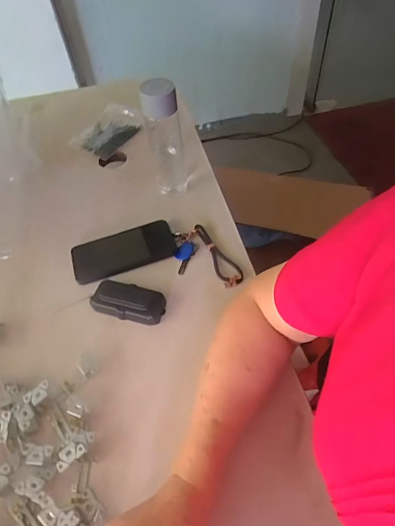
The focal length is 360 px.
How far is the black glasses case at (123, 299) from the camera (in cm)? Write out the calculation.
Edges: (91, 296), (165, 312)
Actual size across the line of sight ≈ 11.1 cm
Size in the image = √((165 - 91)² + (312 - 296)²) = 76 px
Distance from the camera = focal length × actual size / size in the image = 360 × 11.1 / 76 = 52.6 cm
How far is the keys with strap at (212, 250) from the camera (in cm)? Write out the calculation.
Edges: (177, 232), (227, 287)
Actual size across the line of sight ≈ 11.7 cm
Size in the image = √((227 - 177)² + (287 - 232)²) = 74 px
Distance from the camera = focal length × actual size / size in the image = 360 × 11.7 / 74 = 56.9 cm
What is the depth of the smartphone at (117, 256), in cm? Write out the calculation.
Edges: (72, 268), (174, 236)
Actual size across the line of sight ≈ 17.7 cm
Size in the image = √((174 - 72)² + (268 - 236)²) = 107 px
Distance from the camera = focal length × actual size / size in the image = 360 × 17.7 / 107 = 59.6 cm
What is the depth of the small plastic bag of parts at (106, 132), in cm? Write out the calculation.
Edges: (88, 152), (134, 108)
Actual size across the line of sight ≈ 14.3 cm
Size in the image = √((134 - 88)² + (152 - 108)²) = 64 px
Distance from the camera = focal length × actual size / size in the image = 360 × 14.3 / 64 = 80.4 cm
